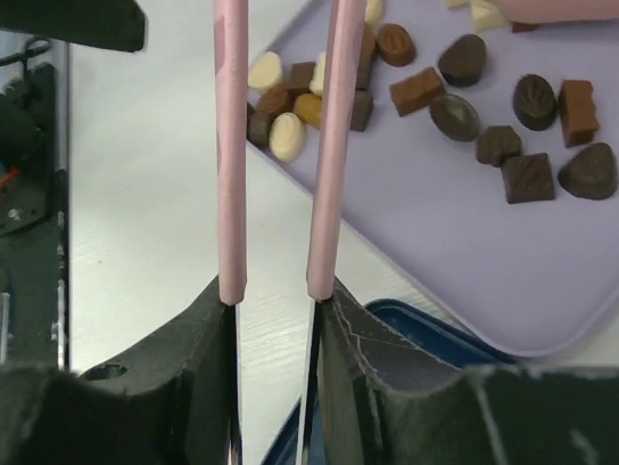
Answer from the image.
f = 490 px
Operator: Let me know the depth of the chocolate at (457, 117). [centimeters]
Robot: Approximately 32cm.
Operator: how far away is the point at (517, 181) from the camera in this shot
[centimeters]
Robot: Approximately 29cm.
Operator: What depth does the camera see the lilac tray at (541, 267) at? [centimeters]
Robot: 29cm, roughly.
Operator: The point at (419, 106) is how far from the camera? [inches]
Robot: Maybe 14in.
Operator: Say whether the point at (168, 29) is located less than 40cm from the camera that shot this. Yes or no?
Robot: no
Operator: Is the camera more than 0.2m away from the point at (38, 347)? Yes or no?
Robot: yes
